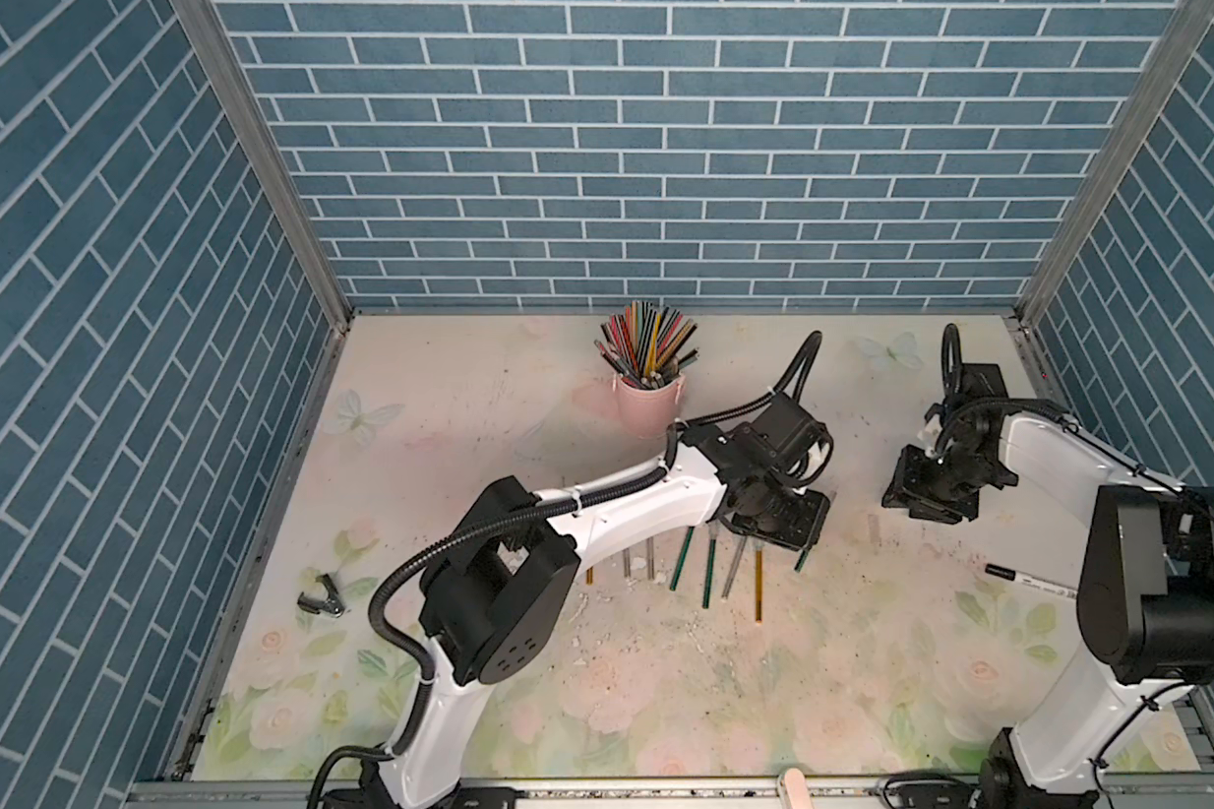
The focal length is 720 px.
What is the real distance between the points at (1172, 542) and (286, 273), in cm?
115.3
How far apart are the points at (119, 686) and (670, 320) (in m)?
0.751
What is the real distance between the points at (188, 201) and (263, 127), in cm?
17.8
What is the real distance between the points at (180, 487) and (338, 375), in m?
0.332
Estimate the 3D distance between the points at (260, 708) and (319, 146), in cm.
73.4
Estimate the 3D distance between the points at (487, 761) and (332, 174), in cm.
82.0
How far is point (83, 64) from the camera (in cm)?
71.2
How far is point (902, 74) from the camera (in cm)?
95.2
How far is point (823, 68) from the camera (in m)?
0.942
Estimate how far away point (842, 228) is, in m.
1.141
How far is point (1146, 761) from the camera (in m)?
0.802
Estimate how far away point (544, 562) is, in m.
0.499
